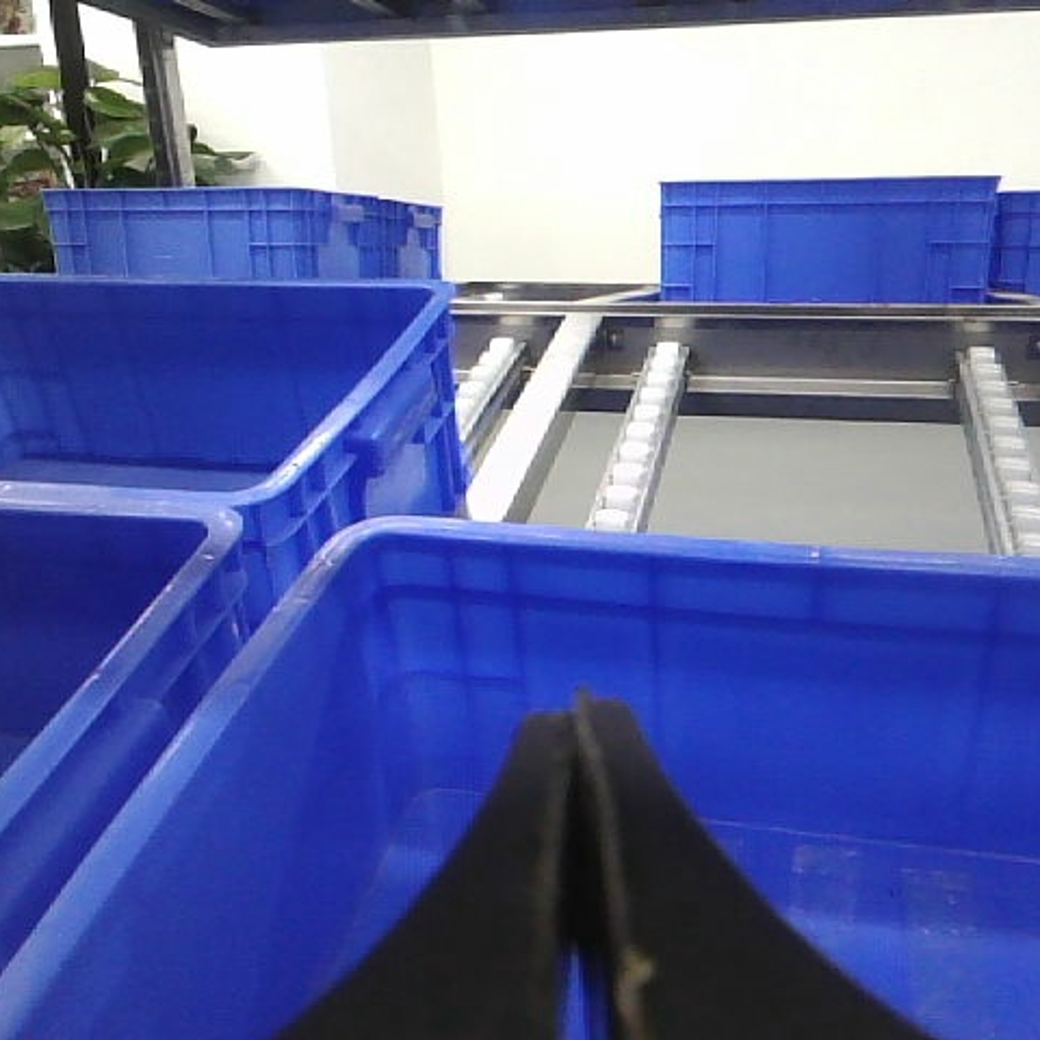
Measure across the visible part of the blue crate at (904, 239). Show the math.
Real size ≈ 42.6 cm
Edge pixels: (661, 240), (991, 240)
Size in the image = 991 - 661 = 330 px
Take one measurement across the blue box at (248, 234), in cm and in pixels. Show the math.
Real size ≈ 50.4 cm
Edge pixels: (53, 234), (378, 234)
Size in the image = 378 - 53 = 325 px
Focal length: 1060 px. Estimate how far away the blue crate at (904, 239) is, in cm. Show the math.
Depth = focal length · real size / size in the image = 1060 · 42.6 / 330 = 136.8 cm
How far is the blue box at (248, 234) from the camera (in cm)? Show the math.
Depth = focal length · real size / size in the image = 1060 · 50.4 / 325 = 164.4 cm
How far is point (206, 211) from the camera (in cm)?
159.9
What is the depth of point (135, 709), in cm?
41.4
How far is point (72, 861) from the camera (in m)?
0.378
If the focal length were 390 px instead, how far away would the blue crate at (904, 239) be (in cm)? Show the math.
Depth = focal length · real size / size in the image = 390 · 42.6 / 330 = 50.3 cm
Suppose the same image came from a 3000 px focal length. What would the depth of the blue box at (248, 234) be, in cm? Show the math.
Depth = focal length · real size / size in the image = 3000 · 50.4 / 325 = 465.2 cm
